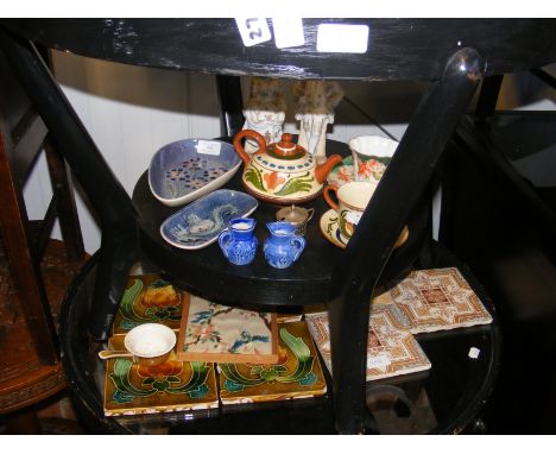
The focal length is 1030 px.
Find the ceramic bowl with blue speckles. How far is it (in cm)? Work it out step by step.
Pixel: (206, 219)
Edges: (164, 239), (251, 196)
Size in pixels = √((251 − 164)² + (239 − 196)²) = 97 px
Real size ≈ 17.5 cm
Depth = focal length × real size / size in pixels = 1030 × 17.5 / 97 = 185.8 cm
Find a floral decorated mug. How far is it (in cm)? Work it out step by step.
Pixel: (349, 203)
Edges: (341, 233), (357, 182)
Size in pixels = √((357 − 341)² + (233 − 182)²) = 53 px
Real size ≈ 9.3 cm
Depth = focal length × real size / size in pixels = 1030 × 9.3 / 53 = 180.7 cm
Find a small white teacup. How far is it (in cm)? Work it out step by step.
Pixel: (146, 345)
Edges: (99, 355), (175, 338)
Size in pixels = √((175 − 99)² + (355 − 338)²) = 78 px
Real size ≈ 14.3 cm
Depth = focal length × real size / size in pixels = 1030 × 14.3 / 78 = 188.8 cm
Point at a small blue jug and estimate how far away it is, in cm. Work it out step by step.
Pixel: (239, 240)
Edges: (237, 264), (241, 218)
Size in pixels = √((241 − 237)² + (264 − 218)²) = 46 px
Real size ≈ 7.8 cm
Depth = focal length × real size / size in pixels = 1030 × 7.8 / 46 = 174.7 cm
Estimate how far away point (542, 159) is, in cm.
217.3
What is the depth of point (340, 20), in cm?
139.5
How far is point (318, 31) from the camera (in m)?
1.409
